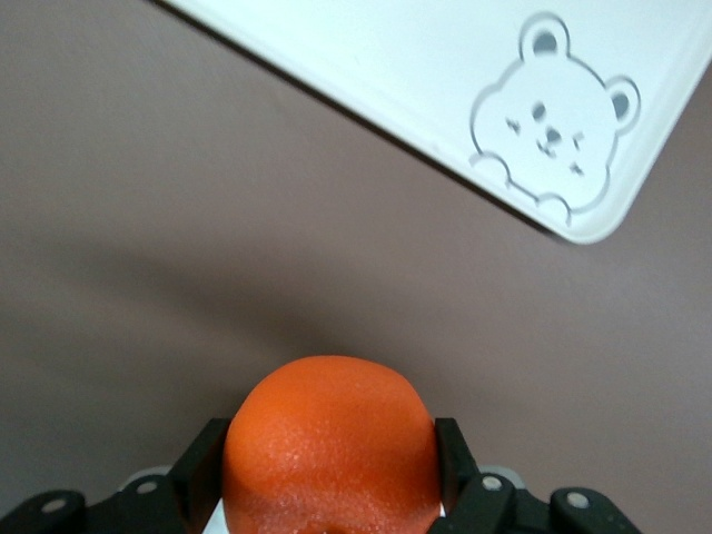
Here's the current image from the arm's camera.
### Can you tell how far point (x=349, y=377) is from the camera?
0.144 meters.

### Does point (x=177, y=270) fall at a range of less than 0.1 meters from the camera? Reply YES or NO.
NO.

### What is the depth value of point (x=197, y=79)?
0.207 meters.

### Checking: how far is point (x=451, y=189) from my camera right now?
0.252 meters.

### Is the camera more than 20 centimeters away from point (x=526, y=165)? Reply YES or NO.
YES.

